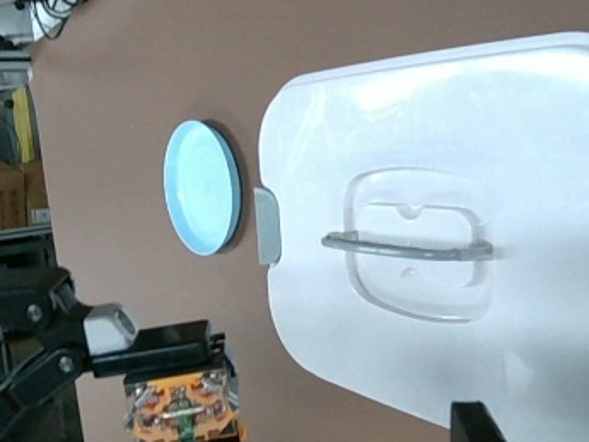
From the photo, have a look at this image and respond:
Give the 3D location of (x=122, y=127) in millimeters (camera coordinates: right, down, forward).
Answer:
(-291, -160, 1111)

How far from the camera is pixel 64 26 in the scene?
125.7 centimetres

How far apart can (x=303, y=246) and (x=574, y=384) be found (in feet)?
0.751

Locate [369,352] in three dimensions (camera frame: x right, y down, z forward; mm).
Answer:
(54, 93, 479)

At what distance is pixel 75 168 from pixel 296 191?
0.899 m

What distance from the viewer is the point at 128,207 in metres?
1.126

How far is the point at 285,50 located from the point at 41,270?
474 millimetres

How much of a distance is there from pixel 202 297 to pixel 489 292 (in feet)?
2.060

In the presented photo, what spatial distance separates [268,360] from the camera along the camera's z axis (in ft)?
2.797

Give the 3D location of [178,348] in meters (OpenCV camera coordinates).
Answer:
(-0.050, 0.055, 0.291)

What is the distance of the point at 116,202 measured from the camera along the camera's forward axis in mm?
1162

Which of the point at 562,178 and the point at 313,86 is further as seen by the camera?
the point at 313,86

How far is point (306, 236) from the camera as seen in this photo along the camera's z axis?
515 millimetres

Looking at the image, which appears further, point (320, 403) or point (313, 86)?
point (320, 403)

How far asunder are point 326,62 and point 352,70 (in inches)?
9.56

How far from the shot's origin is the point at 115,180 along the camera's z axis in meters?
1.157

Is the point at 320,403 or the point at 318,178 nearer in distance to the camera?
the point at 318,178

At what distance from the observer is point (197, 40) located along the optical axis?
0.887 metres

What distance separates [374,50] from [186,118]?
1.246 ft

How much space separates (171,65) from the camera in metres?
0.951

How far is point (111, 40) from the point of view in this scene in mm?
1100

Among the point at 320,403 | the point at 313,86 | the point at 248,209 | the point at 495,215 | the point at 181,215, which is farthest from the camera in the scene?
the point at 181,215

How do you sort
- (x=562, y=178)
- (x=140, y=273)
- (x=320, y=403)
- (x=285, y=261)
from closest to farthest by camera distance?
1. (x=562, y=178)
2. (x=285, y=261)
3. (x=320, y=403)
4. (x=140, y=273)
